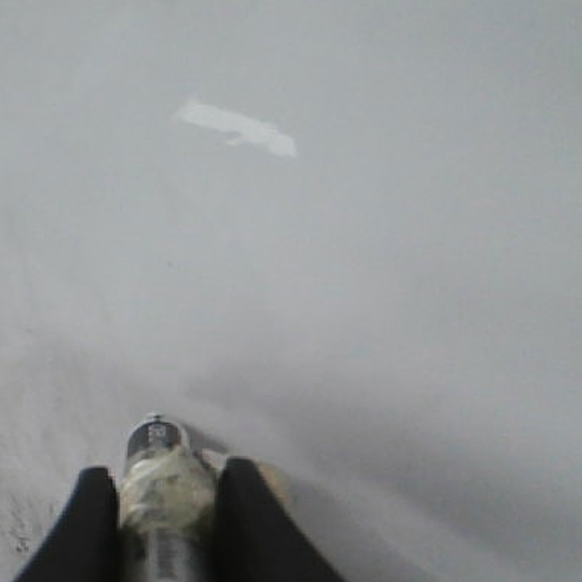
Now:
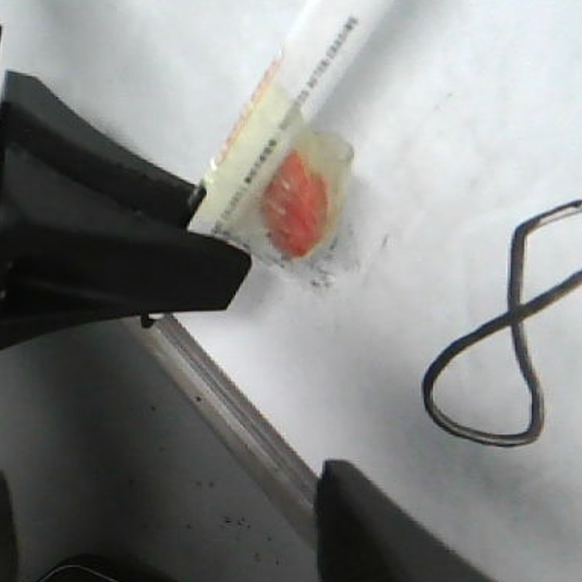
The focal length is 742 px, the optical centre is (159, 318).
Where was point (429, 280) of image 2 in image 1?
hidden
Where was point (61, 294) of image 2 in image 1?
moved
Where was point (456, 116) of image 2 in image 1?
[70, 414]
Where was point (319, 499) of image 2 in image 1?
on the gripper
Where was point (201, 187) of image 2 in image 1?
moved
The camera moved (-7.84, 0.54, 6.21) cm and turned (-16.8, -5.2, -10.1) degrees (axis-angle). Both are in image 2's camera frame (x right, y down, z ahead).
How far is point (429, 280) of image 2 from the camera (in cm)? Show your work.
Match in image 1: hidden, so can't triangulate
Depth ≈ 19.8 cm
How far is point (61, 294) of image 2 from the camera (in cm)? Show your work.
Match in image 1: it moved, so can't triangulate
Depth ≈ 19.7 cm
